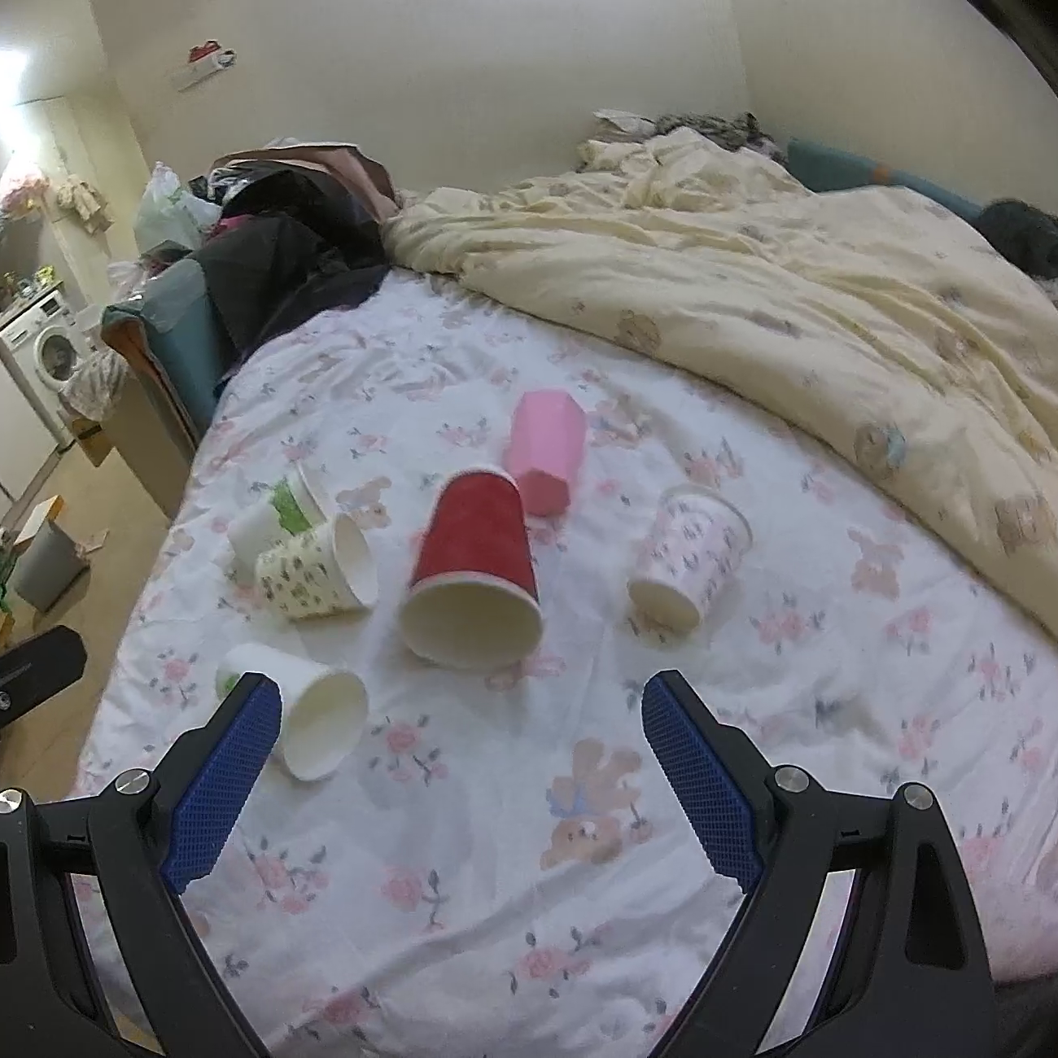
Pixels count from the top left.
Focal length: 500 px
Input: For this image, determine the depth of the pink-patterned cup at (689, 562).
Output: The pink-patterned cup at (689, 562) sits about 27.5 centimeters away.
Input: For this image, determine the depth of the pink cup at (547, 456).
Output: The pink cup at (547, 456) sits about 37.8 centimeters away.
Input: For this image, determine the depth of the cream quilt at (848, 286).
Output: The cream quilt at (848, 286) sits about 43.9 centimeters away.
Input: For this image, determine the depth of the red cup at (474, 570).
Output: The red cup at (474, 570) sits about 27.1 centimeters away.
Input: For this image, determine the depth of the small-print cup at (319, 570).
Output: The small-print cup at (319, 570) sits about 32.5 centimeters away.
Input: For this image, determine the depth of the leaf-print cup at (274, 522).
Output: The leaf-print cup at (274, 522) sits about 37.3 centimeters away.
